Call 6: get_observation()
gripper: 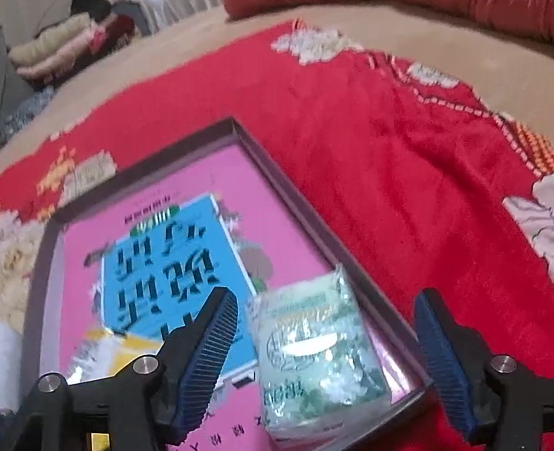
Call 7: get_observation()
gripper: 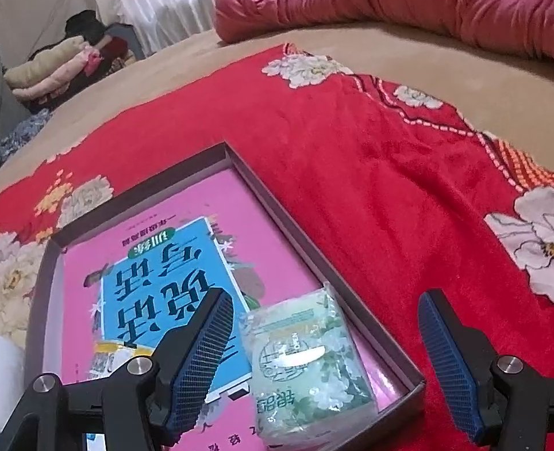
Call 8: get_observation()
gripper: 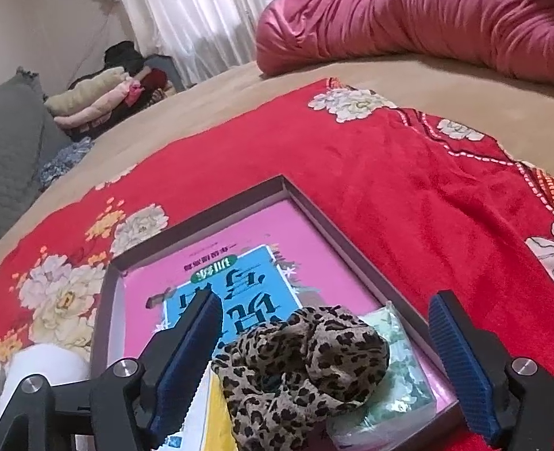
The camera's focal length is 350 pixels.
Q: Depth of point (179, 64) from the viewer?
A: about 256.5 centimeters
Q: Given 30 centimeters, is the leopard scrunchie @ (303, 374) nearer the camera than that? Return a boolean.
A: true
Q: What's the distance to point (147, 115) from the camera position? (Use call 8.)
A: about 149.4 centimeters
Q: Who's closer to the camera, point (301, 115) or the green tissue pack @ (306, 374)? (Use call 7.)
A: the green tissue pack @ (306, 374)
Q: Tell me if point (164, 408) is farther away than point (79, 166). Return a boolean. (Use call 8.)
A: false
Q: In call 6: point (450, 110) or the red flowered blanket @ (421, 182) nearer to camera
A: the red flowered blanket @ (421, 182)
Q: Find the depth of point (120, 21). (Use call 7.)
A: about 218.5 centimeters
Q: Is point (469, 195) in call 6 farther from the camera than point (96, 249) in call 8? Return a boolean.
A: false
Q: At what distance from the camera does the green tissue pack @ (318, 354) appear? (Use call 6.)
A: about 14.4 centimeters
